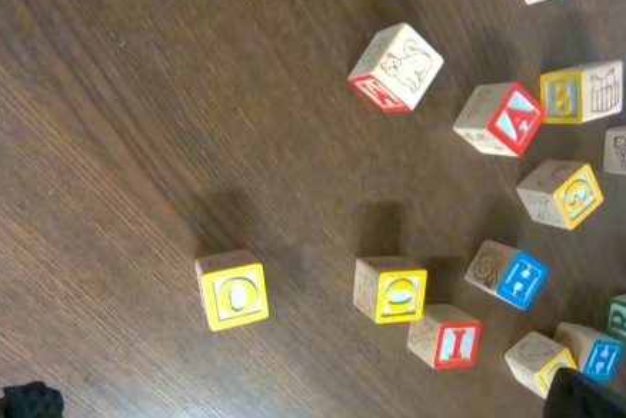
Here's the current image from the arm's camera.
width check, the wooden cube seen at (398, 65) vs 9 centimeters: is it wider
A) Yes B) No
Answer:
B)
